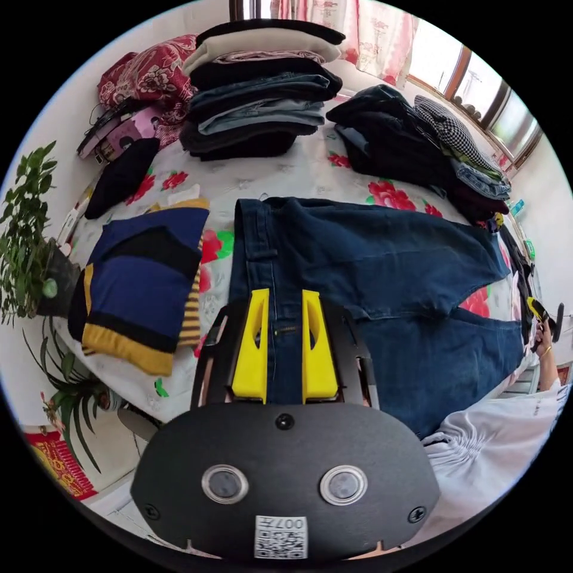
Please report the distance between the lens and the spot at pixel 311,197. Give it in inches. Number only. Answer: 13.0
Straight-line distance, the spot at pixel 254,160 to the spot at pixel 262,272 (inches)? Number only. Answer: 13.2
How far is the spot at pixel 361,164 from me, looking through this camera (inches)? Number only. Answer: 14.0
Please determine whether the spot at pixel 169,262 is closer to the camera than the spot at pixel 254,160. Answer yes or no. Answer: yes
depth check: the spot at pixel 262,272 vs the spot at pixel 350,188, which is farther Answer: spot at pixel 350,188
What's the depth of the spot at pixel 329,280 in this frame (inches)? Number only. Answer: 9.9
